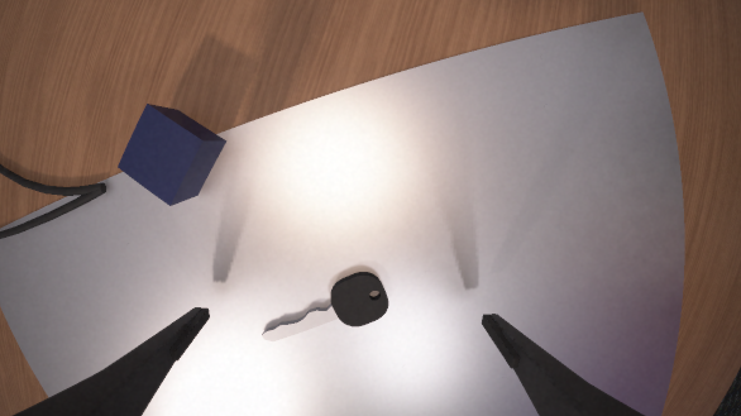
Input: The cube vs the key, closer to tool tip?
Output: the key
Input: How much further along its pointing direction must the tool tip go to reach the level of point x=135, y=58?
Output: 1.2 cm
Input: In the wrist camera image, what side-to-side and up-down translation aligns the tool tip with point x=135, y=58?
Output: left 8.3 cm, up 9.5 cm
